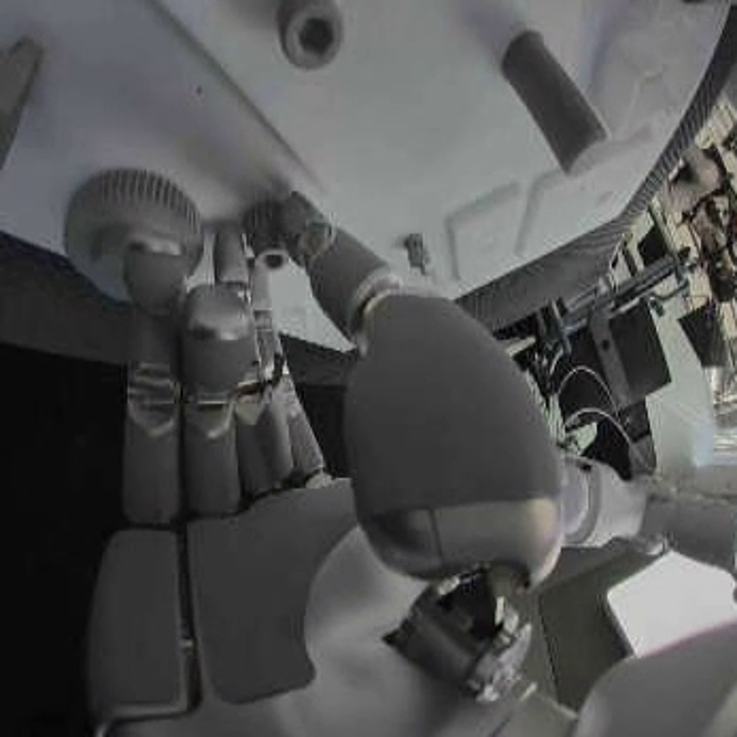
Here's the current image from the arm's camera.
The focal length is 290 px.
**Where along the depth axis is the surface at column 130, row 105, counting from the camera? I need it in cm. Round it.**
about 5 centimetres

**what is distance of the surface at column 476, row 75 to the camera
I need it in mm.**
about 69 millimetres

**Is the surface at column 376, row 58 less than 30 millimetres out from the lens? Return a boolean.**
false

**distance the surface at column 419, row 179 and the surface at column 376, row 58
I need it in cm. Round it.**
about 6 centimetres

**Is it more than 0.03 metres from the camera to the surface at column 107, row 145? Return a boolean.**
true

